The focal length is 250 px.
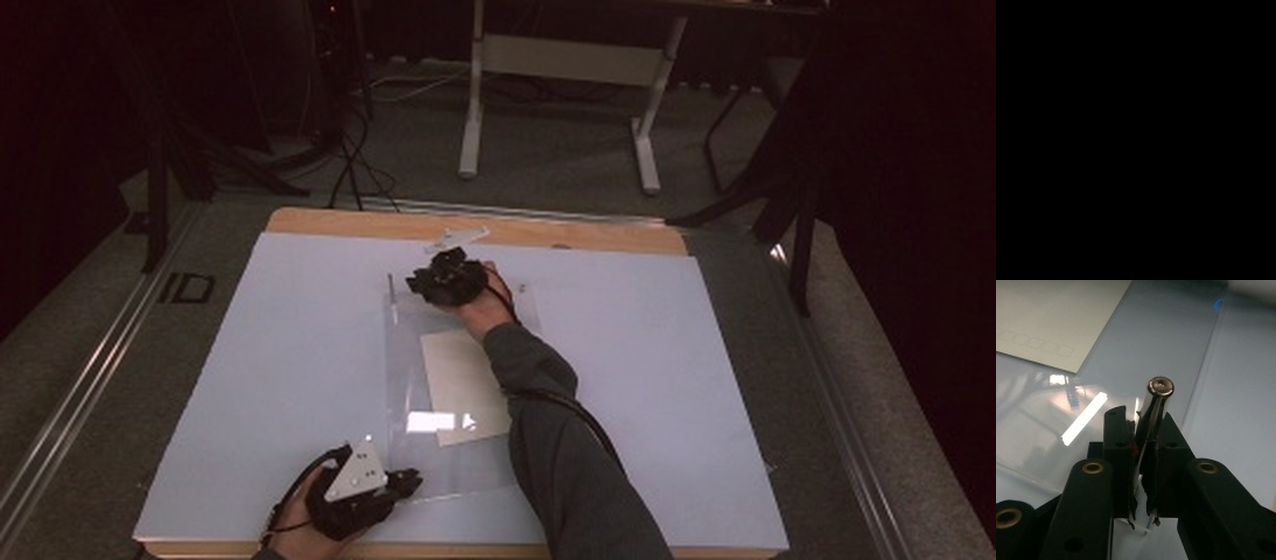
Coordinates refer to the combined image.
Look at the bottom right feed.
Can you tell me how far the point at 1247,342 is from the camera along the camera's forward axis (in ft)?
0.616

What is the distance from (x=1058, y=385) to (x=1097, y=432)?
4.0cm

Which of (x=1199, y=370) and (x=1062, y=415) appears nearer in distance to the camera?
(x=1062, y=415)

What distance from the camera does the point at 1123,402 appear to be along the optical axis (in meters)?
0.145

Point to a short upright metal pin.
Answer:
[1156,404]

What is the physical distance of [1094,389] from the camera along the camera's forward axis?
148 mm

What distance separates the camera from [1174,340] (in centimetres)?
18.1

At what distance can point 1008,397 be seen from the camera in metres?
0.137

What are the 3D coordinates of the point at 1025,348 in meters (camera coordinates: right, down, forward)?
(-0.073, -0.047, 0.160)

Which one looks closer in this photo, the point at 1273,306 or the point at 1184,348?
the point at 1184,348

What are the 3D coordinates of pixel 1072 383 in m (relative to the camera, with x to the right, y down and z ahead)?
(-0.038, -0.022, 0.149)

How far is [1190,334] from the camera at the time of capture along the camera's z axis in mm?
186

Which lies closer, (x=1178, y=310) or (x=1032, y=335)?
(x=1032, y=335)

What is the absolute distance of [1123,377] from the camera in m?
0.156

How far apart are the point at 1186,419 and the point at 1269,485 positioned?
0.051 meters

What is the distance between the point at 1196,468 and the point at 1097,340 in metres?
0.127

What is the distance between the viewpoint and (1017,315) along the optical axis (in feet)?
0.584

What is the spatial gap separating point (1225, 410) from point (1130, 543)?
9.4 centimetres
